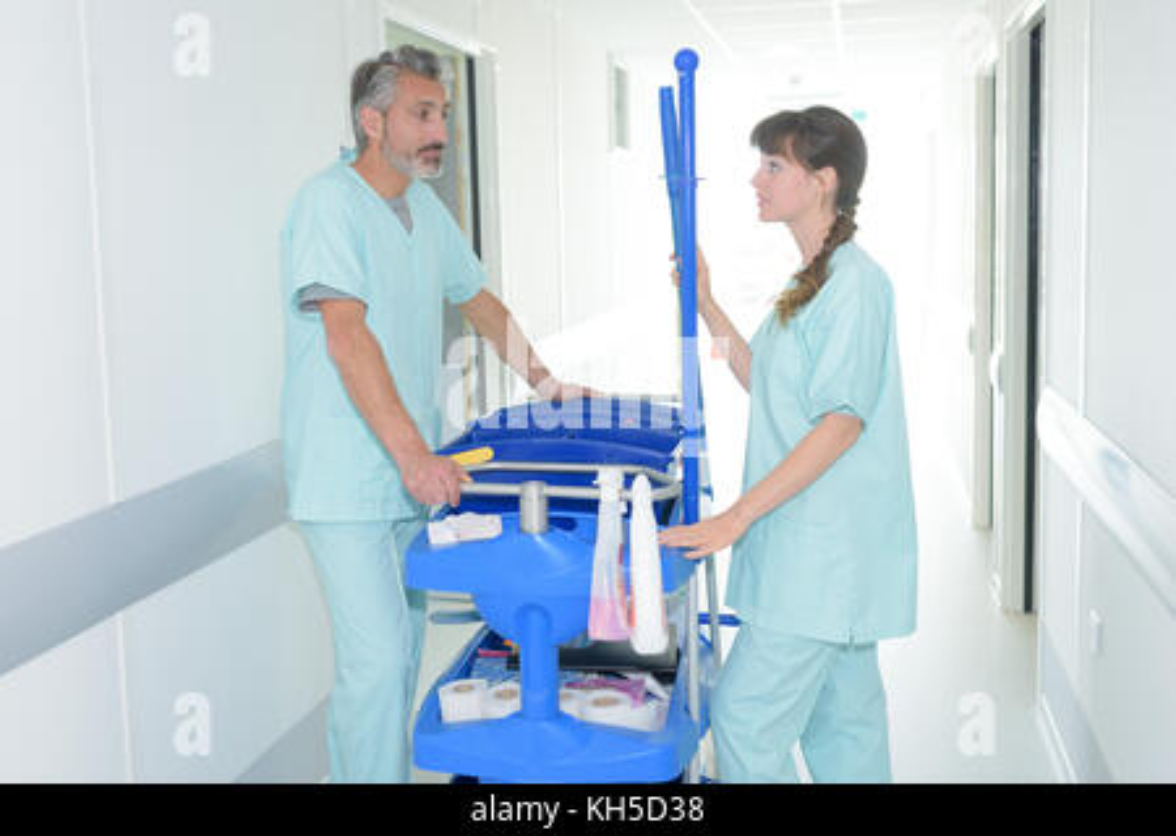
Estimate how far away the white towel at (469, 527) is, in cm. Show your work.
Endpoints: (427, 533), (502, 523)
Real size ≈ 12.2 cm
Size in pixels = √((502 − 427)² + (533 − 523)²) = 76 px
Focal length ≈ 1200 px
Depth = focal length × real size / size in pixels = 1200 × 12.2 / 76 = 192.6 cm
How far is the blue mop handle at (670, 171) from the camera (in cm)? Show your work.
Endpoints: (665, 85), (680, 253)
Real size ≈ 28.6 cm
Size in pixels = √((680 − 665)² + (253 − 85)²) = 169 px
Depth = focal length × real size / size in pixels = 1200 × 28.6 / 169 = 203.1 cm
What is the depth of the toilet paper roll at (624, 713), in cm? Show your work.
Endpoints: (583, 703), (665, 718)
Real size ≈ 14.0 cm
Size in pixels = √((665 − 583)² + (718 − 703)²) = 83 px
Depth = focal length × real size / size in pixels = 1200 × 14.0 / 83 = 202.4 cm
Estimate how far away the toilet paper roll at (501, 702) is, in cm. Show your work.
Endpoints: (502, 681), (502, 718)
Real size ≈ 6.4 cm
Size in pixels = 718 − 681 = 37 px
Depth = focal length × real size / size in pixels = 1200 × 6.4 / 37 = 207.6 cm
